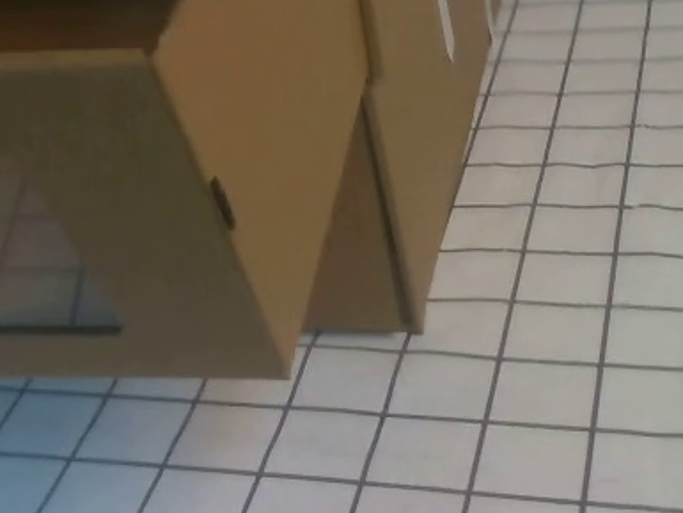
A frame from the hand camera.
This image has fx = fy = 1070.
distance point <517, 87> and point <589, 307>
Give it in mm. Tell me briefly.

From point <517, 87> to point <589, 307> it is 217 millimeters.

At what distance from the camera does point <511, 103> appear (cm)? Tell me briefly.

The range from the camera to point <511, 103> is 67.6 centimeters.

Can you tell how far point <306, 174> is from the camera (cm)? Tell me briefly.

From the lens, point <306, 174> is about 35.8 centimeters away.

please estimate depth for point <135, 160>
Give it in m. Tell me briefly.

The z-distance from the camera to point <135, 160> is 0.278 meters.

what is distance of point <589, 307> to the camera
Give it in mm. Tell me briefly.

The camera is separated from point <589, 307> by 521 millimeters.

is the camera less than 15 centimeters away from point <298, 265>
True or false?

False.

